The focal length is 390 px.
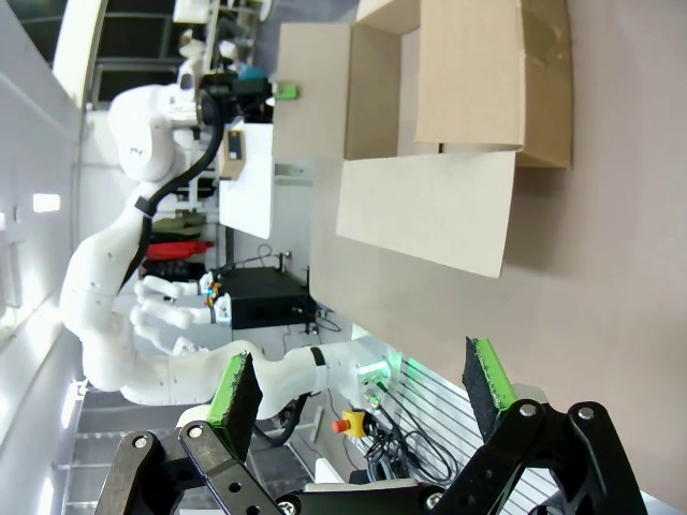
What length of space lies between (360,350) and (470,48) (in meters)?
0.730

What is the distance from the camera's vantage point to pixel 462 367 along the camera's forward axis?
553 millimetres

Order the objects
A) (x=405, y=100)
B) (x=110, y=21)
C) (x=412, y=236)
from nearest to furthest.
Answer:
(x=412, y=236)
(x=405, y=100)
(x=110, y=21)

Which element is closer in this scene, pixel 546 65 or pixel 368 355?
pixel 546 65

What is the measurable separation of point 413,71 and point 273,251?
2.892 m

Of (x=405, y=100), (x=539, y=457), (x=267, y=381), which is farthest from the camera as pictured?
(x=267, y=381)

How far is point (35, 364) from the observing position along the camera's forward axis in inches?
125.15

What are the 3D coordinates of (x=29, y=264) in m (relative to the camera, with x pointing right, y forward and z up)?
(-3.292, 3.149, 0.013)

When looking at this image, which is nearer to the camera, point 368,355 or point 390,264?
point 390,264

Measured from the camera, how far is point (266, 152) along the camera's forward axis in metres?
1.494

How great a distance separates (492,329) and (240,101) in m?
0.538

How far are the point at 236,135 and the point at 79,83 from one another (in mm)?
3593

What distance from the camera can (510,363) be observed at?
47.0 cm

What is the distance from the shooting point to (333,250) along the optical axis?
91.3 cm

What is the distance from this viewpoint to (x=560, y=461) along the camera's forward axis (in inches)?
3.48

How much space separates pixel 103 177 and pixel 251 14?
2746mm

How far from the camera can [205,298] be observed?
9.214ft

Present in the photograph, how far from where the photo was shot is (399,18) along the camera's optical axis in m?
0.561

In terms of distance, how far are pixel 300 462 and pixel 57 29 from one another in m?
5.728

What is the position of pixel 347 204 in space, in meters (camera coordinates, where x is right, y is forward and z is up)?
(0.005, 0.613, 0.097)

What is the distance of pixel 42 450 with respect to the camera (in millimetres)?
2885

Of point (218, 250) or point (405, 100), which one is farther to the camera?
point (218, 250)

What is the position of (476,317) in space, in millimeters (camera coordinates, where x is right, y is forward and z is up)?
(185, 527, -72)
